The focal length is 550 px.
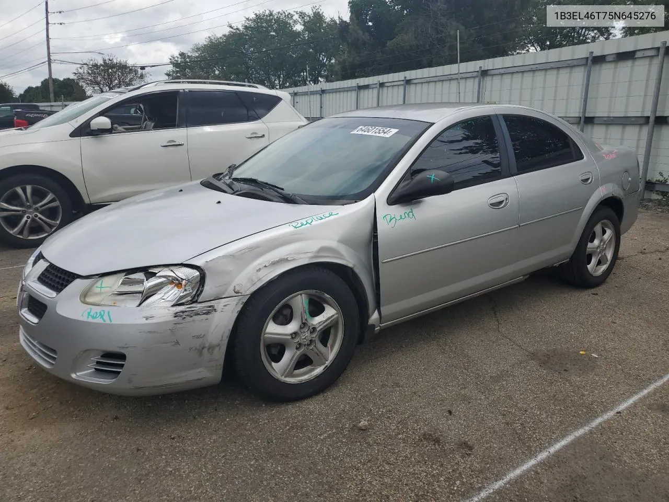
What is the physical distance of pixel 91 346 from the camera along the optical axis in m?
2.49

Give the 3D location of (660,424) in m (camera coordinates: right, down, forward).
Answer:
(1.64, 0.87, 2.75)

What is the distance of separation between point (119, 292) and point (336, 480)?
130cm

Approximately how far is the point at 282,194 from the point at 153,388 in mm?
1321

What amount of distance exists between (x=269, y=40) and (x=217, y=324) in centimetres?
7046

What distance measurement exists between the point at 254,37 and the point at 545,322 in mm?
70131

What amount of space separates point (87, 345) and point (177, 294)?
468 mm

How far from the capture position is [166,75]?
70188 millimetres

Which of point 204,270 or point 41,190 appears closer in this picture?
point 204,270

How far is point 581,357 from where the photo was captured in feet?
11.4

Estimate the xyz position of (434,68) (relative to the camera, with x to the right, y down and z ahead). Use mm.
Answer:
(2320, -4256, 12766)

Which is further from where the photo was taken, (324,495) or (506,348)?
(506,348)

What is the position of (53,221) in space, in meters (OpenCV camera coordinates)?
(-3.11, -0.33, 6.05)

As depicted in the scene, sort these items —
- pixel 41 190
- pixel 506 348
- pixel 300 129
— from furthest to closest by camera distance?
1. pixel 41 190
2. pixel 300 129
3. pixel 506 348

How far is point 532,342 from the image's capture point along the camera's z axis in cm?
369

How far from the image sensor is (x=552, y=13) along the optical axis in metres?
20.1

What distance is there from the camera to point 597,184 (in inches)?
172

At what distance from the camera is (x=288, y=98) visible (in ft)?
24.5

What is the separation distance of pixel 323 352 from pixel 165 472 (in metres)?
0.98

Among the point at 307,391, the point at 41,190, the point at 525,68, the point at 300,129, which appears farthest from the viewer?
the point at 525,68

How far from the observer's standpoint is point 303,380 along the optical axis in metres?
2.90

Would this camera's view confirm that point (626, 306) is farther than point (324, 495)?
Yes

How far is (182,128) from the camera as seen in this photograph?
6.61 metres
